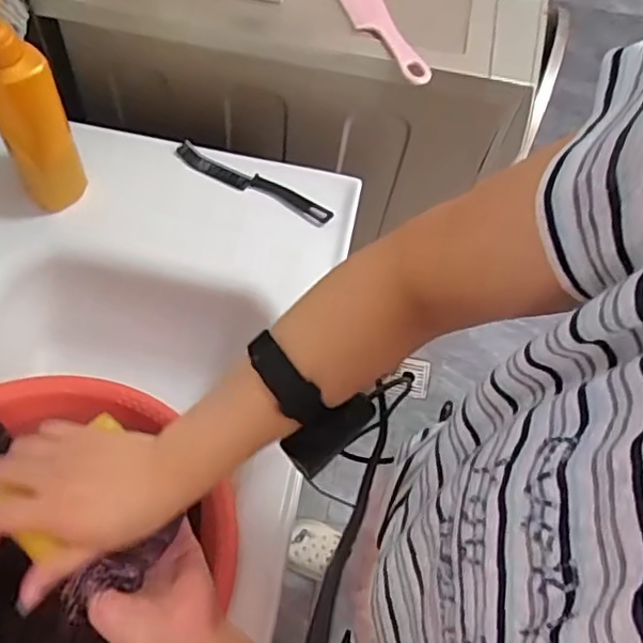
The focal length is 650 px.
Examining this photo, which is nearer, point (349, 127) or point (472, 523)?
point (472, 523)

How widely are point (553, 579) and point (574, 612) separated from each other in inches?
0.57

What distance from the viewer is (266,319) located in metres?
0.758

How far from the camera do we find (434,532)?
36.3 cm

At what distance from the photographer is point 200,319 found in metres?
0.773

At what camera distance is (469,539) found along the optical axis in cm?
30.7

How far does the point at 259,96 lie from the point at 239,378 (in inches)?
20.30

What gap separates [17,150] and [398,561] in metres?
0.548

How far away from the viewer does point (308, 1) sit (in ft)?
2.569

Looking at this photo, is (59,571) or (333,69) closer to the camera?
(59,571)

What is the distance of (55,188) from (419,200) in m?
0.492

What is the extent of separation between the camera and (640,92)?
288 mm

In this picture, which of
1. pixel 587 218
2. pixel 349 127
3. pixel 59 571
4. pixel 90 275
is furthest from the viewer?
pixel 349 127

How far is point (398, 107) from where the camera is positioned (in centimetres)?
80.6

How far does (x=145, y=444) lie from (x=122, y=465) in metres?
0.024

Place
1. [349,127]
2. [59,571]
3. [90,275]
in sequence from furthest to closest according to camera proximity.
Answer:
[349,127] → [90,275] → [59,571]

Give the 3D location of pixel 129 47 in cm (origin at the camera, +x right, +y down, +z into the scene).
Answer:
(-24.1, -34.0, 78.8)

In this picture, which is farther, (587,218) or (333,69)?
(333,69)

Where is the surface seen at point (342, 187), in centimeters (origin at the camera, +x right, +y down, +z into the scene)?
(2.2, -16.4, 80.5)

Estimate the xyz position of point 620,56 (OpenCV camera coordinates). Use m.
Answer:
(0.135, -0.121, 0.313)

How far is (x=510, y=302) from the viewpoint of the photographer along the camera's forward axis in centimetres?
38.1

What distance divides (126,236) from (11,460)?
0.390m

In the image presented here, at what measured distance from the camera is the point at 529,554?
27.3 cm
